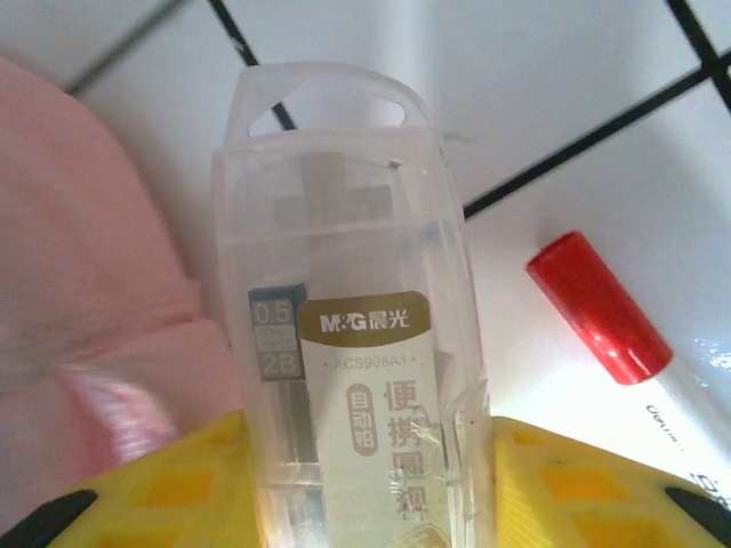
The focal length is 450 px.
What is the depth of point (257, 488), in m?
0.068
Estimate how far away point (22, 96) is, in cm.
14.3
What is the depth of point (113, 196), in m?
0.141
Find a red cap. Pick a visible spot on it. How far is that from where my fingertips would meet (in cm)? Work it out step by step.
Where the fingertips would meet: pixel (375, 445), depth ≈ 9.3 cm
Red cap: pixel (572, 274), depth ≈ 10.9 cm
Ahead = object depth - fingertip depth = 10.9 - 9.3 = 1.6 cm
Right of the fingertips ≈ 4.8 cm
Down from the fingertips ≈ -3.5 cm
Distance = √(ahead² + right² + down²) = √(1.6² + 4.8² + (-3.5)²) = 6.2 cm
